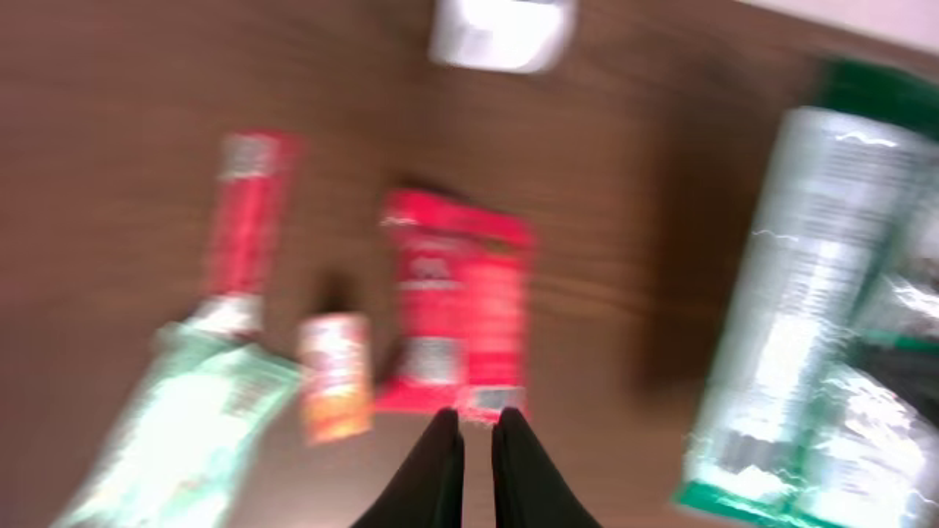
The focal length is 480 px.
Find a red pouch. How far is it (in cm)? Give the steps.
Location: (496, 266)
Opposite edges: (490, 423), (501, 215)
Apparent span = sqrt((501 - 490)^2 + (423 - 215)^2) = 208 px
True span: about 16.0 cm
Distance = focal length * true span / apparent span = 480 * 16.0 / 208 = 36.9 cm
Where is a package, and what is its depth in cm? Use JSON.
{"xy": [853, 153], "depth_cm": 26.9}
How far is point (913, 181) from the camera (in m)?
0.267
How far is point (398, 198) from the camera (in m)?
0.340
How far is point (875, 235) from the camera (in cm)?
26.9
